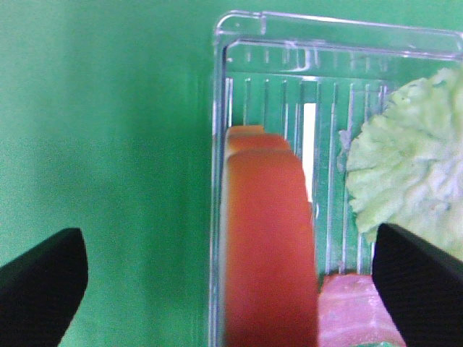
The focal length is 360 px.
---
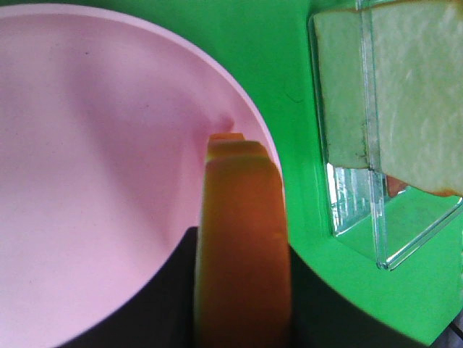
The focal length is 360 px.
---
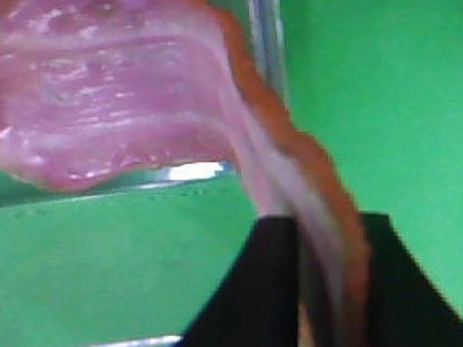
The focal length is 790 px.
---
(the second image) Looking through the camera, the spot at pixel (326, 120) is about 25.9 cm away.
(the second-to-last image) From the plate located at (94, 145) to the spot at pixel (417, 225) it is 25.9 cm.
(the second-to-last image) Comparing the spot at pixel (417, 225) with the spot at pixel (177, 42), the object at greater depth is the spot at pixel (417, 225).
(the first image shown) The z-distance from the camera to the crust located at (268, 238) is 7.8 cm.
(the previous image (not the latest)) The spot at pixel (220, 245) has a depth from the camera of 7.4 cm.
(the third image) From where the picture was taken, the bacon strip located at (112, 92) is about 17.2 cm away.
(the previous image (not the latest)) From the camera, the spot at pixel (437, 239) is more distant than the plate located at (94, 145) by 24.4 cm.
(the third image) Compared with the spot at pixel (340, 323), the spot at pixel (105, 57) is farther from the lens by 6.6 cm.
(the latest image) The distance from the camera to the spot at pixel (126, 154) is 18.2 cm.
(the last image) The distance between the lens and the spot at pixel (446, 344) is 8.3 cm.
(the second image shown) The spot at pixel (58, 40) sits 14.4 cm from the camera.
